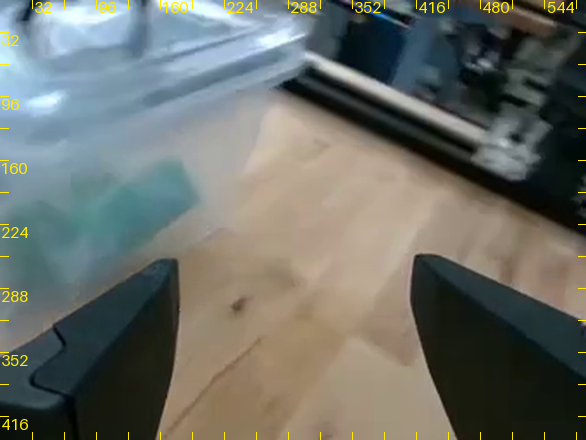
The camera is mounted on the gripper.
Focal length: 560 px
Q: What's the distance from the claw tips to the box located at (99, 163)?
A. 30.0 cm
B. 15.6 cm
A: B
